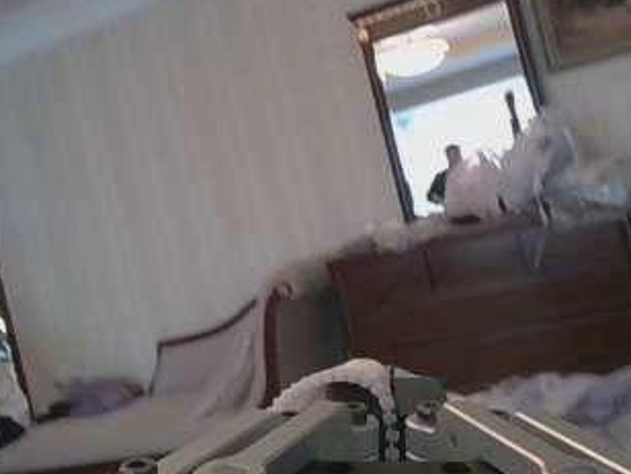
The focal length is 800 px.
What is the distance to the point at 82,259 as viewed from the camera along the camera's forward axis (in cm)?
426.3

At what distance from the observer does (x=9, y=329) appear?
4493 mm

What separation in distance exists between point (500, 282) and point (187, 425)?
134.8cm

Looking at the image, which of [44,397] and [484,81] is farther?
[44,397]

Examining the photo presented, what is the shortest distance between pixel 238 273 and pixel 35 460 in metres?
1.22

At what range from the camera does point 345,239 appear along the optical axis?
12.125ft

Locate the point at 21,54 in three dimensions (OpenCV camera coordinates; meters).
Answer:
(-1.565, -0.974, 4.281)

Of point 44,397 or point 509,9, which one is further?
point 44,397

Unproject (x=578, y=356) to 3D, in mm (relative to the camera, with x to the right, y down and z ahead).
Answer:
(952, 429, 2884)

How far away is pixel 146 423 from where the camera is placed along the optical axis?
343.8 centimetres

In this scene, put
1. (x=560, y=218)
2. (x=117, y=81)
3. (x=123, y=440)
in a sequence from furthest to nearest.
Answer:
(x=117, y=81), (x=123, y=440), (x=560, y=218)

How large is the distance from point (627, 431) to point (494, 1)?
2.65 meters

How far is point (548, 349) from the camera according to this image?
2921mm

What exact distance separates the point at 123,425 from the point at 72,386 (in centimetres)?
59.1

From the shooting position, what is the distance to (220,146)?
3894mm

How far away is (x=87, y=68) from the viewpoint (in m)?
4.14

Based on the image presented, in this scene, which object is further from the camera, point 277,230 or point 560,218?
point 277,230

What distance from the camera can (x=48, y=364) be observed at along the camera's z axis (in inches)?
173.50

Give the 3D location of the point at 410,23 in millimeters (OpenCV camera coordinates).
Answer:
(415, -925, 3441)

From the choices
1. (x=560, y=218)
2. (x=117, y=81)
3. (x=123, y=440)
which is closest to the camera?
(x=560, y=218)

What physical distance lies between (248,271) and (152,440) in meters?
0.96

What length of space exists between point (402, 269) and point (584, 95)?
1050 millimetres

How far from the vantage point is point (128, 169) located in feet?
13.46
